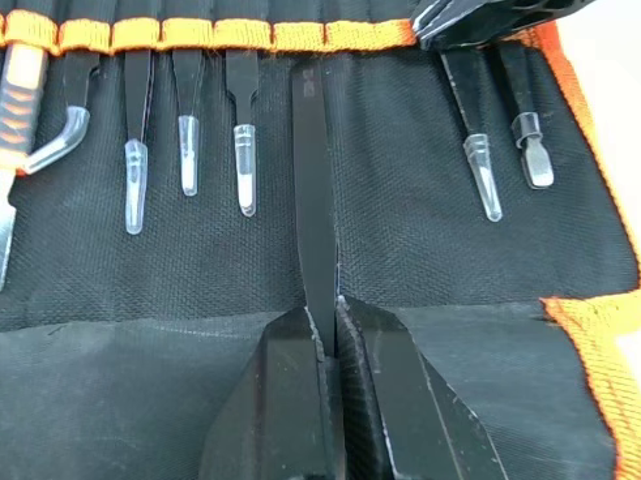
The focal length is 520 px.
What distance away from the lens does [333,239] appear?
112 millimetres

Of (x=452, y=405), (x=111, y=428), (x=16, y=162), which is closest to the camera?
(x=452, y=405)

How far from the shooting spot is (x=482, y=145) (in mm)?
149

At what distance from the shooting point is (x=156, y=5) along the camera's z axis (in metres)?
0.159

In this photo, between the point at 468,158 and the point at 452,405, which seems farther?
the point at 468,158

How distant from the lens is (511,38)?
16.6 centimetres

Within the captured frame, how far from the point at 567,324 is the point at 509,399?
2.7 centimetres

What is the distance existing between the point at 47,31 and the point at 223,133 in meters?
0.061

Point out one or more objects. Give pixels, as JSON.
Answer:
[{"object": "orange band", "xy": [256, 34]}]

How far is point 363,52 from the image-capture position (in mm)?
161

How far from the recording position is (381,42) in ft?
0.529

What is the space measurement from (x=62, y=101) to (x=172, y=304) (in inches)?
2.79

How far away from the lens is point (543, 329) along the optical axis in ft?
0.402

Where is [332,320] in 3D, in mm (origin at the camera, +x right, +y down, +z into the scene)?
(2, 15, 97)

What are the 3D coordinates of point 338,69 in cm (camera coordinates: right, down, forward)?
(0.5, -5.1, 15.7)

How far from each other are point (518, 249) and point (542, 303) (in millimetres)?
15

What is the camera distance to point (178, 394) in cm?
10.4
